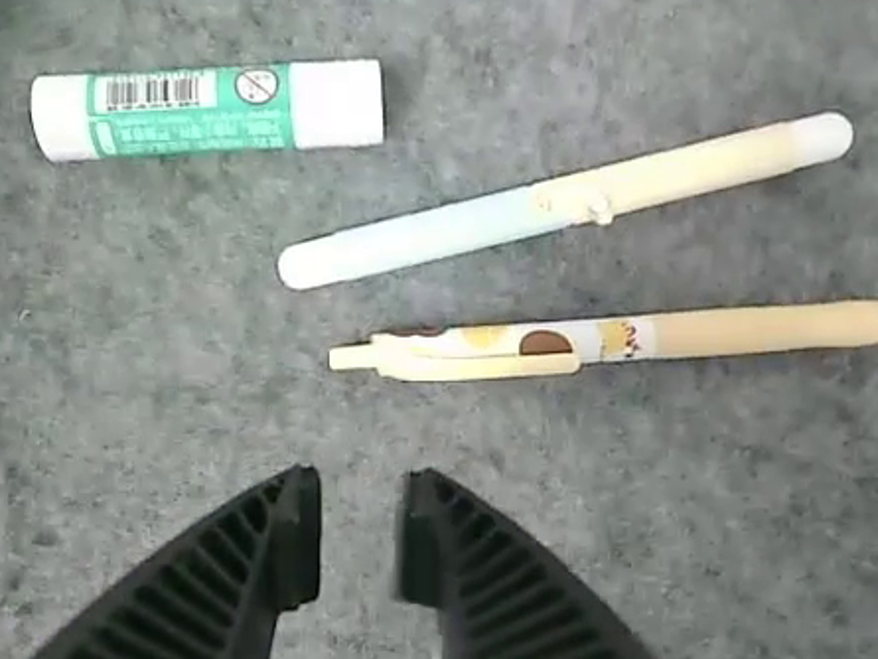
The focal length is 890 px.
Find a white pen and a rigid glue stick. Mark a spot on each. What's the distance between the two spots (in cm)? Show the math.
White pen: at (600, 194), depth: about 21.5 cm
Rigid glue stick: at (302, 105), depth: about 21.4 cm
Offset in the image plane: about 7.5 cm
Depth offset = 21.5 - 21.4 = 0.1 cm
Distance = sqrt(offset in the image plane^2 + depth offset^2) = sqrt(7.5^2 + 0.1^2) = 7.5 cm
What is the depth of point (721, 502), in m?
0.218
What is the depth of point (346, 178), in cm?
22.5
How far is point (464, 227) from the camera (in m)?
0.217
